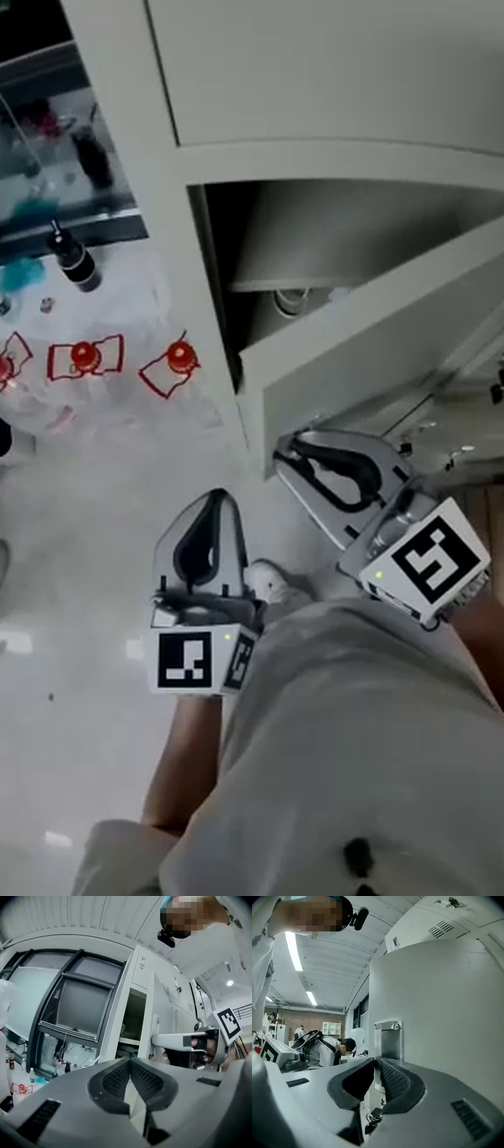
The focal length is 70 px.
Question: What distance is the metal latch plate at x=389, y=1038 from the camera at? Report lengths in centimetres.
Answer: 10.6 cm.

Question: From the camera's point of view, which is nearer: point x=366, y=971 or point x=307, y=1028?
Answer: Point x=366, y=971.

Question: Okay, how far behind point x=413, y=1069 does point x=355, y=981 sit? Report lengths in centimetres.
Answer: 205.1 cm.

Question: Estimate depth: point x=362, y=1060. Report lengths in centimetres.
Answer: 9.4 cm.

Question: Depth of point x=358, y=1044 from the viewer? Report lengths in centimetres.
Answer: 118.9 cm.

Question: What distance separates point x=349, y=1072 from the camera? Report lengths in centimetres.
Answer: 6.5 cm.

